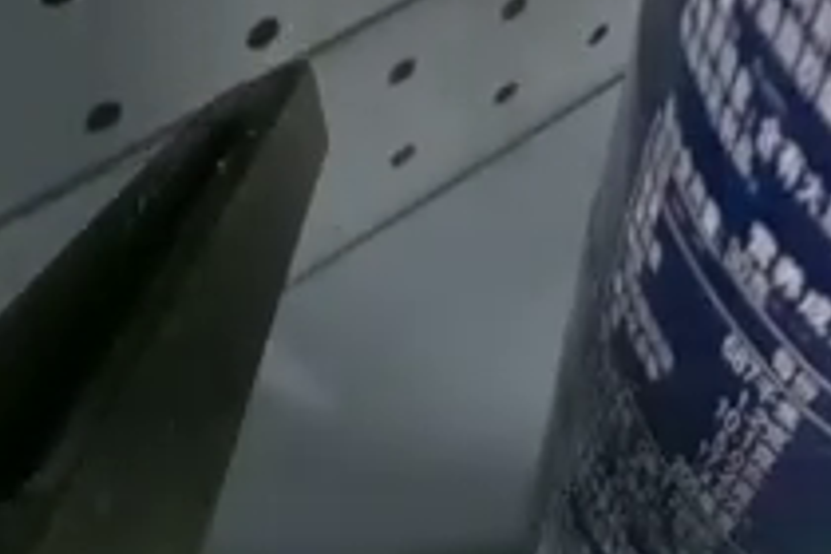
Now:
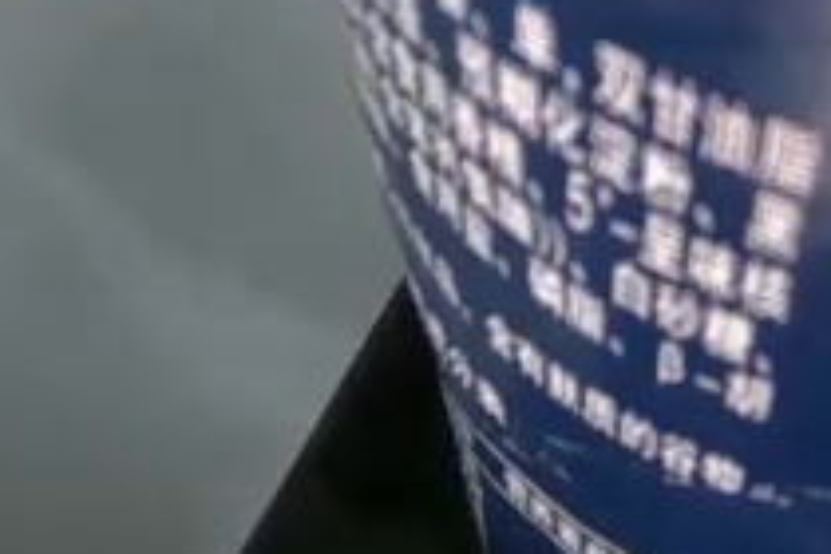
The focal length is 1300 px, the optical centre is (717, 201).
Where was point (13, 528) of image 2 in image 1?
out of view
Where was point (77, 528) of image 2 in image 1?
out of view
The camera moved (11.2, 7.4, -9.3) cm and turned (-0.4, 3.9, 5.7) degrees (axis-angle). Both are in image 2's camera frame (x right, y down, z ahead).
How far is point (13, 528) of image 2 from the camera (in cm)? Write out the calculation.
Match in image 1: out of view, so can't triangulate
Estimated depth ~ 24.6 cm
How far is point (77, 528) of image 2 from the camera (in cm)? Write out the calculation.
Match in image 1: out of view, so can't triangulate
Estimated depth ~ 24.9 cm
